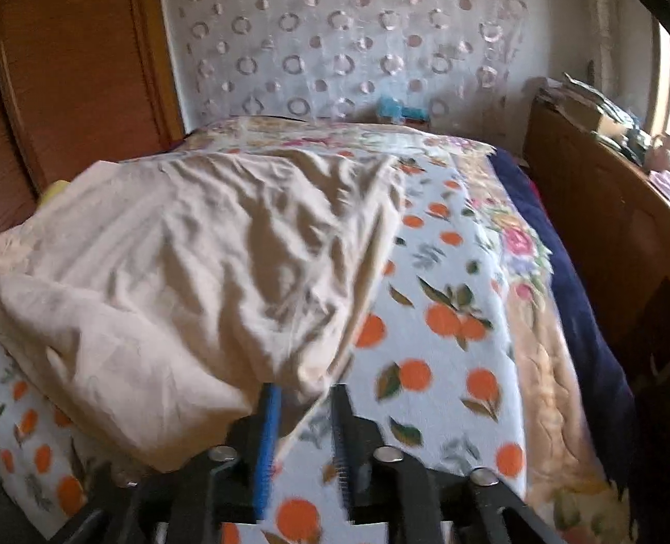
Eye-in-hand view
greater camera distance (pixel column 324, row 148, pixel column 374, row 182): pixel column 324, row 148
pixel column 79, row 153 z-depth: 759 millimetres
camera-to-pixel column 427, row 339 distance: 225 millimetres
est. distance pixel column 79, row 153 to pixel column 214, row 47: 1390 millimetres
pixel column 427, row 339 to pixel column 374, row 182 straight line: 211 millimetres
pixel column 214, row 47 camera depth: 1628 millimetres
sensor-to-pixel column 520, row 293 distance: 609 millimetres
